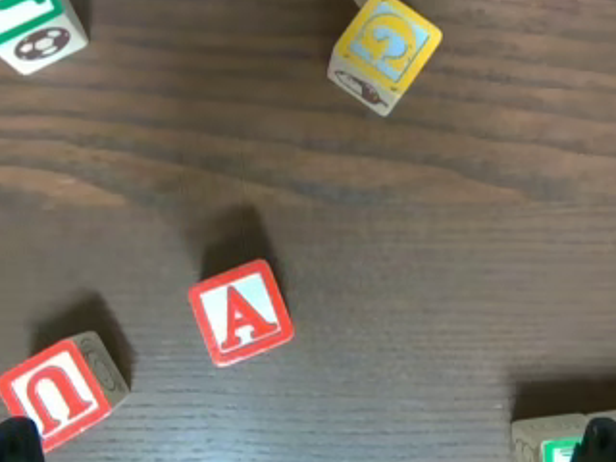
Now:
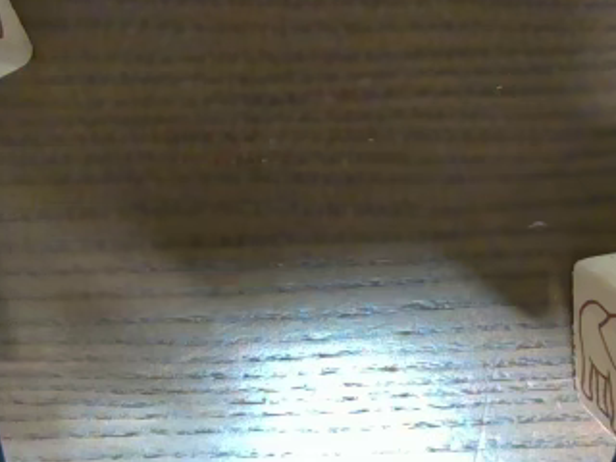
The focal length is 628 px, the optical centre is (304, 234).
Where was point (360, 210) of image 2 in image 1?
[420, 397]
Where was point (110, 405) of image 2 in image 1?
out of view
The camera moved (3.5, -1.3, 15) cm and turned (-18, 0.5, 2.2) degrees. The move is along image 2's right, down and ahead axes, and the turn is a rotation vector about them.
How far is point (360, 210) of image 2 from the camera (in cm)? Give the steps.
Same point in image 1: (420, 397)
Lens distortion: small
With the camera's turn undone = (420, 397) rotated by (18, -0.5, -2.2) degrees = (413, 192)
Parallax in x = 413 − 360 = 53 px
Pixels from centre = 413 − 304 = 109 px
Depth = (focal length × move right − pixels from centre × move ahead) ÷ parallax = (628 × 3.5 − 109 × 15) ÷ 53 = (2198 − 1635) ÷ 53 = 563 ÷ 53 = 10.6 cm
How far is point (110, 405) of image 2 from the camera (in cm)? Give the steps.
Same point in image 1: out of view, so can't triangulate
Estimated depth ≈ 11.5 cm
